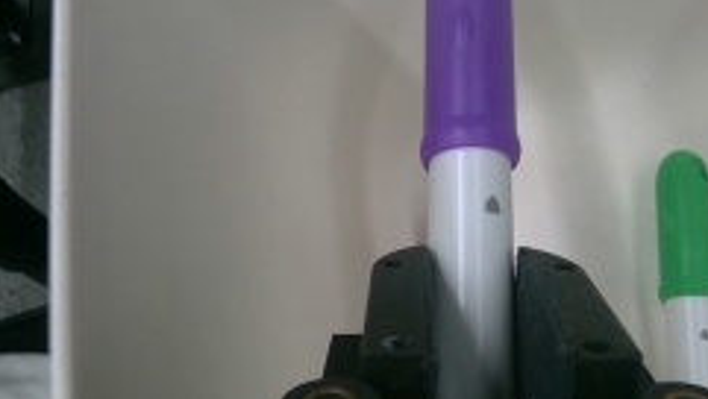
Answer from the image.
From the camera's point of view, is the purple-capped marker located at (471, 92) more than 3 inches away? Yes.
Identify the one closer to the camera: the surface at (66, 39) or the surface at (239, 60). The surface at (66, 39).
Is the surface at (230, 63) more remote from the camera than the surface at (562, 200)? No.
